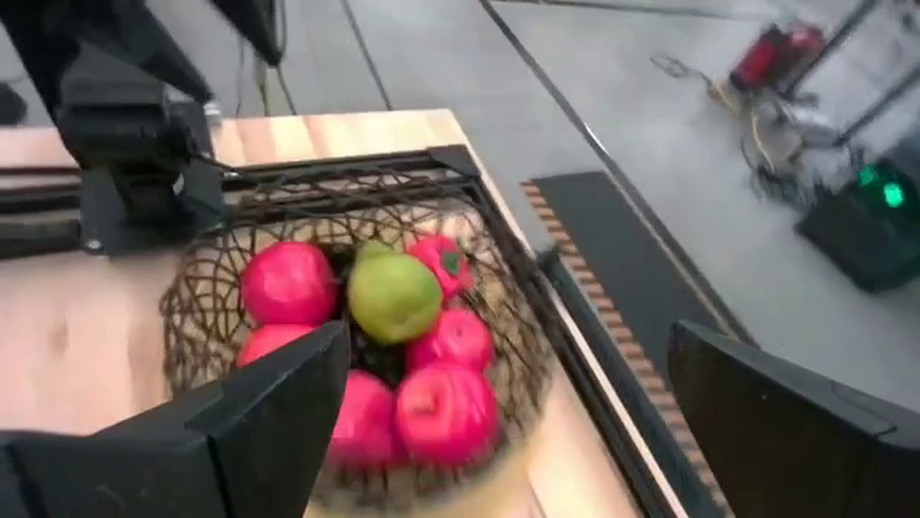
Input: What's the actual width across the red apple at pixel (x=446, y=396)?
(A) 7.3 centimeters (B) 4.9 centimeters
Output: A
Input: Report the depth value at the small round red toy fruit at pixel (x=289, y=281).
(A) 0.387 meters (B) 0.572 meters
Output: A
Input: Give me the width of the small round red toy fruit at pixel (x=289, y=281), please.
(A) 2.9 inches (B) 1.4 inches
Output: A
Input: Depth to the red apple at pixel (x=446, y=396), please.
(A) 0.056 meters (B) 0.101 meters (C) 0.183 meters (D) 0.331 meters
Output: D
